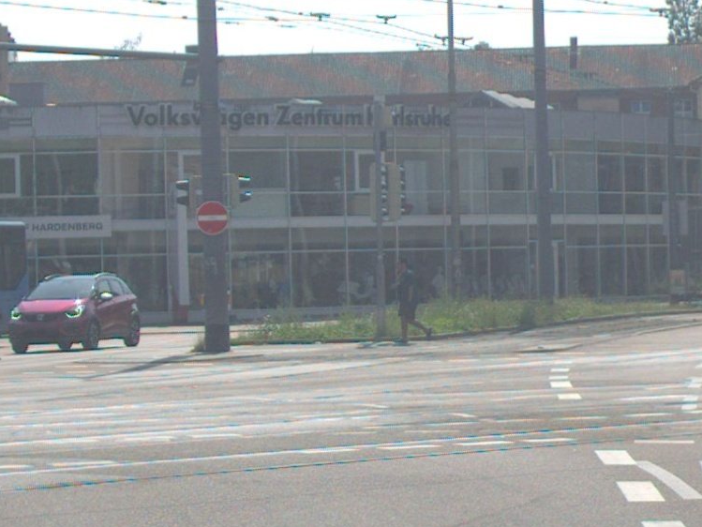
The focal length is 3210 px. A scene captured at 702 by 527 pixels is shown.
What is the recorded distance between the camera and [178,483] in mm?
22770

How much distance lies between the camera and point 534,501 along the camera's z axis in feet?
69.7

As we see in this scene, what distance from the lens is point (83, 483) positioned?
2264cm

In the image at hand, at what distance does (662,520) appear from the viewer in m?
19.9
